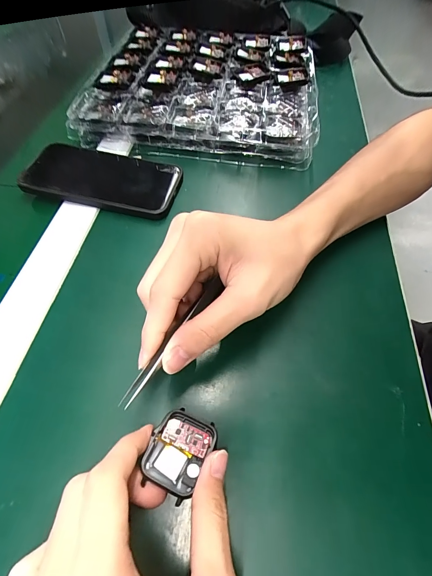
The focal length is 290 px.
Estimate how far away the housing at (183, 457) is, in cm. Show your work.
Endpoints: (214, 426), (175, 505)
Real size ~ 5.6 cm
Apparent size = sqrt((214 - 175)**2 + (505 - 426)**2) = 88 px
Distance from the camera = focal length * real size / apparent size = 290 * 5.6 / 88 = 18.5 cm
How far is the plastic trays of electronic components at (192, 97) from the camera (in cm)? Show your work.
Endpoints: (67, 111), (319, 133)
Real size ~ 34.1 cm
Apparent size = sqrt((319 - 67)**2 + (133 - 111)**2) = 253 px
Distance from the camera = focal length * real size / apparent size = 290 * 34.1 / 253 = 39.1 cm
